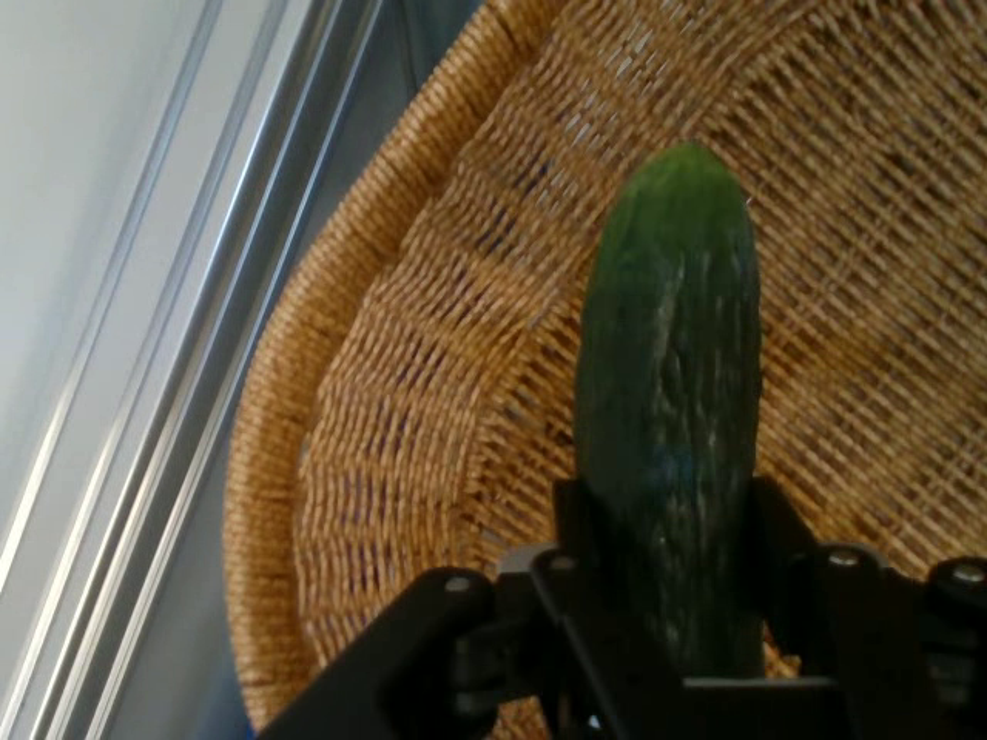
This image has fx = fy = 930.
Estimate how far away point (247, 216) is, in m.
0.379
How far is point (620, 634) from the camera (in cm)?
11.4
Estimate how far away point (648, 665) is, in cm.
10.7
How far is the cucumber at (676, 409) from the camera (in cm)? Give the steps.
Actual span ≈ 3.2 cm
Edges: (575, 410), (757, 409)
Span in the image = √((757 − 575)² + (410 − 409)²) = 182 px
Depth = focal length × actual span / span in the image = 930 × 3.2 / 182 = 16.4 cm
